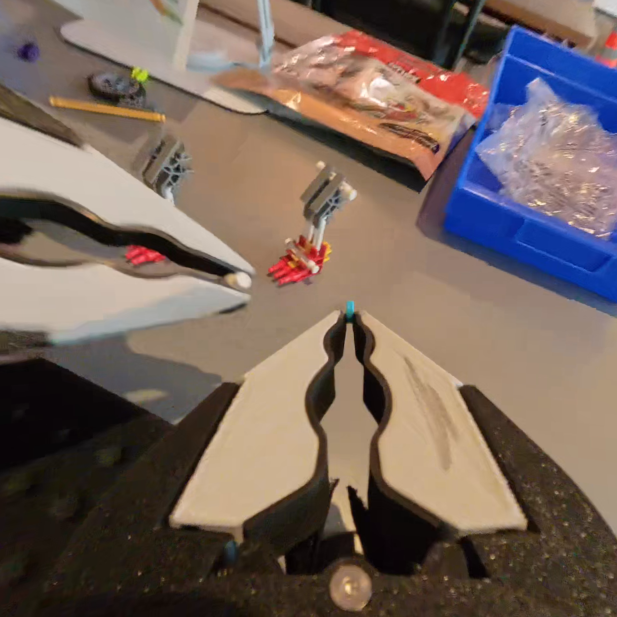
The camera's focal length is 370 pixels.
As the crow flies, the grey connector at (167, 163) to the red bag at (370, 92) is 362 millimeters.
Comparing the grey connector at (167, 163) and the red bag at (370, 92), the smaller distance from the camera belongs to the grey connector.
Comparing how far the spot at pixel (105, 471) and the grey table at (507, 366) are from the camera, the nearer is the spot at pixel (105, 471).
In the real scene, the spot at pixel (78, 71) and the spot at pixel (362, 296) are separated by 363 millimeters, point to point.
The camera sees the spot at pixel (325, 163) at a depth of 387 millimeters.
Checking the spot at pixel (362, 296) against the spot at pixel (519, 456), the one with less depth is the spot at pixel (519, 456).
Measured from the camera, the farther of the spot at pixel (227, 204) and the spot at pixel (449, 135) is the spot at pixel (449, 135).
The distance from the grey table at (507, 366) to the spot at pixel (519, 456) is 209 millimeters.
